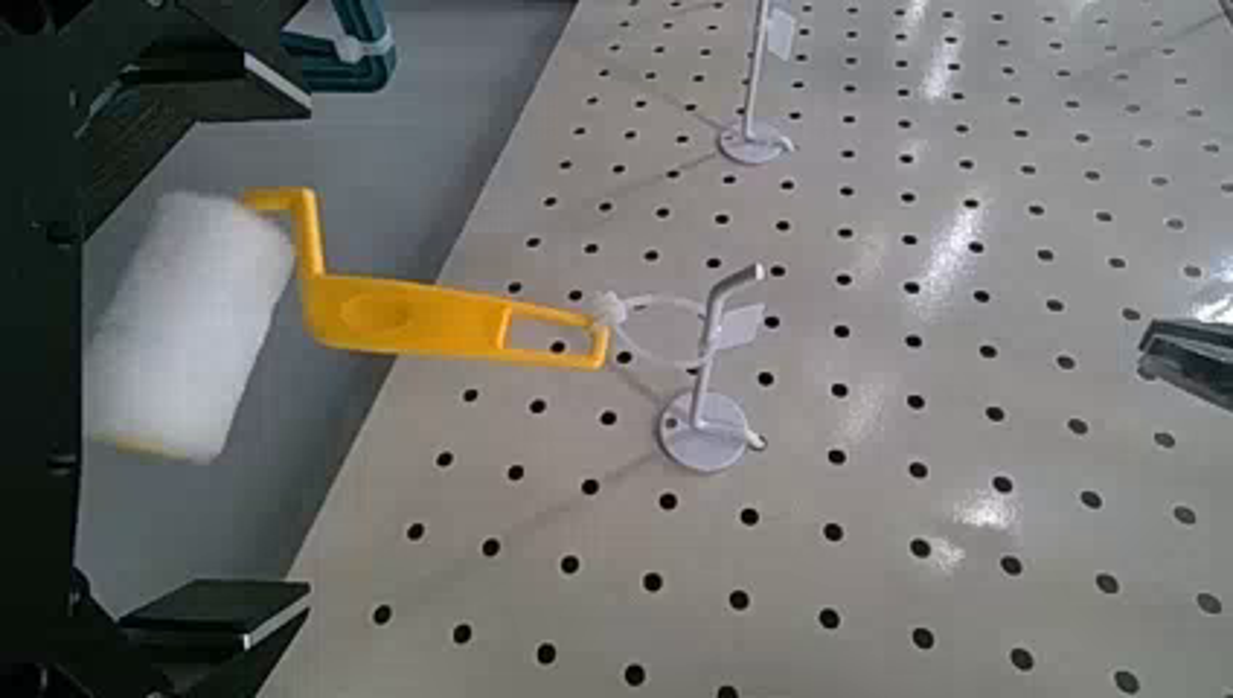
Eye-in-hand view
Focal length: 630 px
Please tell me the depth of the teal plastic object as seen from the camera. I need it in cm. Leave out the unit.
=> 23.1
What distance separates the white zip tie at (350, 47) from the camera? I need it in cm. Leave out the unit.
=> 21.8
